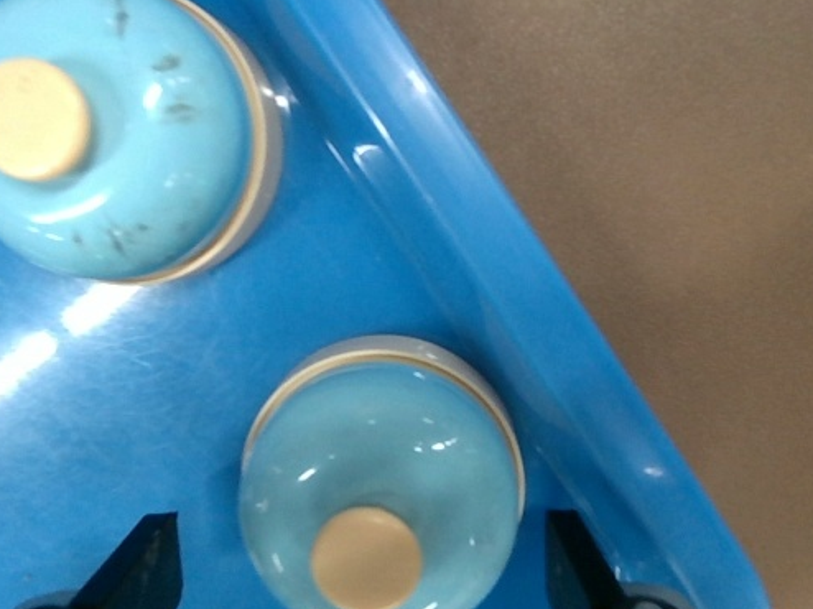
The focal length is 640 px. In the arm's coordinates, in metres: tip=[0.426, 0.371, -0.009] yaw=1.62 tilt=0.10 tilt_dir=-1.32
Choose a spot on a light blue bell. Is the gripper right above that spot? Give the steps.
Light blue bell: at (380, 489)
Where the gripper would land: (361, 524)
Error right in the picture: about 0.013 m
Error up in the picture: about 0.032 m
Picture right, in the arm's axes = (cos(yaw), sin(yaw)) = (cos(1.62), sin(1.62)) = (-0.049, 0.999)
Picture up, in the arm's axes = (-sin(yaw), cos(yaw)) = (-0.999, -0.049)
Move = error right * picture right + error up * picture up = 0.013 * (-0.049, 0.999) + 0.032 * (-0.999, -0.049) = (-0.033, 0.011) m
Goal = tip + move = (0.426, 0.371) + (-0.033, 0.011) = (0.393, 0.382) m
Distance to move = sqrt((-0.033)^2 + 0.011^2) = 0.035 m
Lined up (within 0.02 m)? 0.035 >= 0.02, so no
